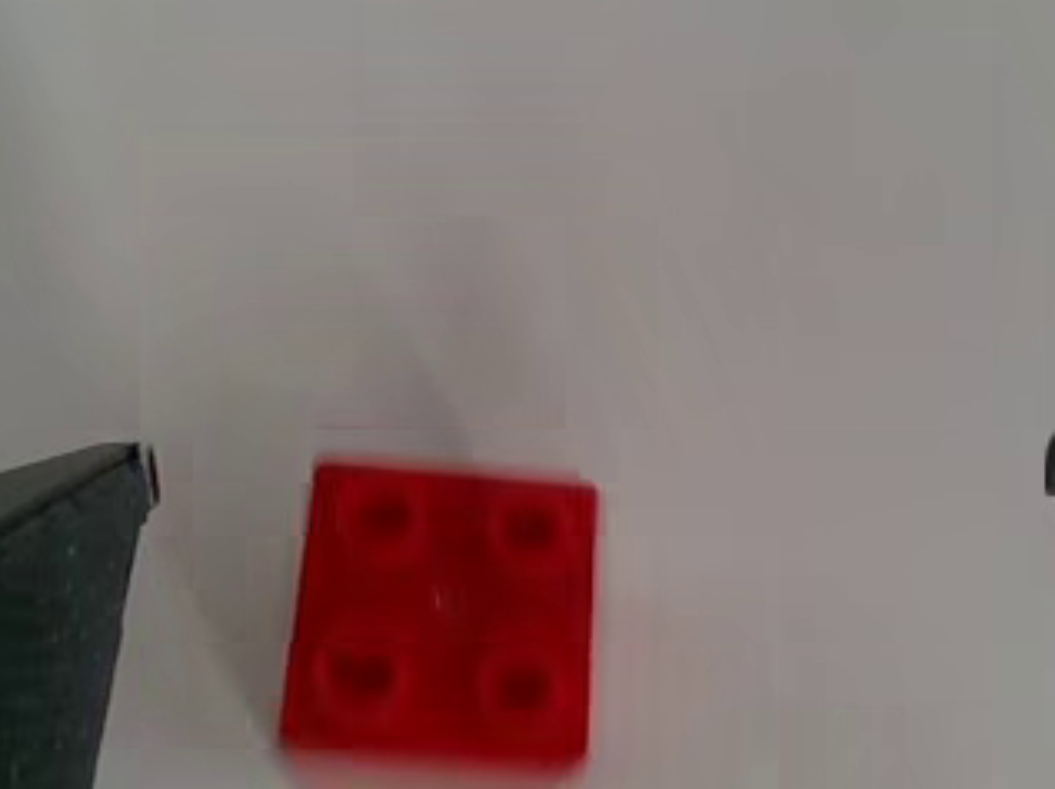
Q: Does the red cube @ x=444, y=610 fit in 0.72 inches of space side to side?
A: no
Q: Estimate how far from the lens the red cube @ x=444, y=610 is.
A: 13 centimetres
